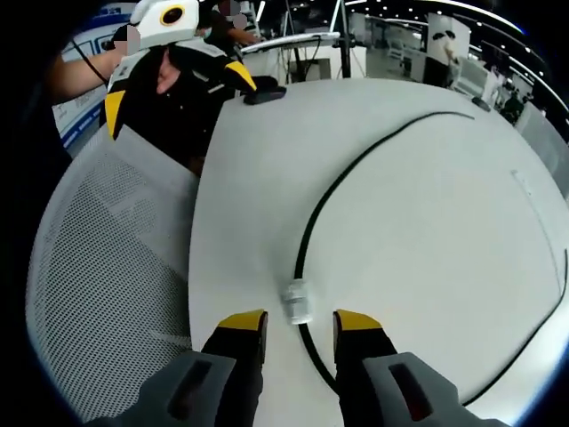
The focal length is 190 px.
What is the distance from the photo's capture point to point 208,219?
0.640ft

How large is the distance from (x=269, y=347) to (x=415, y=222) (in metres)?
0.172

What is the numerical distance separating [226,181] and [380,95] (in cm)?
39.2

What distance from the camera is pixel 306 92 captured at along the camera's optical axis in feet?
1.205

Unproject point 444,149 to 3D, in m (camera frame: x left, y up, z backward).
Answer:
(-0.242, 0.114, -0.212)

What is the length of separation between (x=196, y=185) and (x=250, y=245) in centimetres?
17.2

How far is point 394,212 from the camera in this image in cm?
16.8

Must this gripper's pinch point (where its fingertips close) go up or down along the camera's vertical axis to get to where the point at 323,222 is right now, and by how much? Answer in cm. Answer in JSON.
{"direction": "up", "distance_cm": 6.0}

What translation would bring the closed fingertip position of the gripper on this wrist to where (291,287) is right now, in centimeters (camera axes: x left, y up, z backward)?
(0.6, 1.1, -1.2)

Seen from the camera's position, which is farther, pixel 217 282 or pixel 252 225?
pixel 252 225

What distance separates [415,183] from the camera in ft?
0.601

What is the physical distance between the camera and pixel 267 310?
13.7 cm

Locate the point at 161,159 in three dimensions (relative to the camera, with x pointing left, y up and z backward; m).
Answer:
(0.204, 0.095, -0.228)

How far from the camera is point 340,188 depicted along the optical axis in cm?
19.3

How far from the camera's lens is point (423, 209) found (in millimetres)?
164

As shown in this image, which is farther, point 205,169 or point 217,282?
point 205,169

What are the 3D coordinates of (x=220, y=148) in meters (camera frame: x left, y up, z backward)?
(0.118, 0.118, -0.273)

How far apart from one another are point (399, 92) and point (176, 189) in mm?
552

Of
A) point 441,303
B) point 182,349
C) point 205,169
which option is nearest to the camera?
point 441,303

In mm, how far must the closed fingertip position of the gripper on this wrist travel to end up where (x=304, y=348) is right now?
34

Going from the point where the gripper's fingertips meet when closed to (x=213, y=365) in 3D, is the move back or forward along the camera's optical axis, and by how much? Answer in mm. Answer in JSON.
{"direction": "back", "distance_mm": 75}

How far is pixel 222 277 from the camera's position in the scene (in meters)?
0.157

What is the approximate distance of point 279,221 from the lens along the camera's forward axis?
0.180 meters

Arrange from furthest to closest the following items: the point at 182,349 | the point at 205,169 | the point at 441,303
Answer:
the point at 205,169 → the point at 182,349 → the point at 441,303

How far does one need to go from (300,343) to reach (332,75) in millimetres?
2048

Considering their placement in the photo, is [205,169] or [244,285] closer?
[244,285]

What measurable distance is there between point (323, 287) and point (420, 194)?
14.8 centimetres
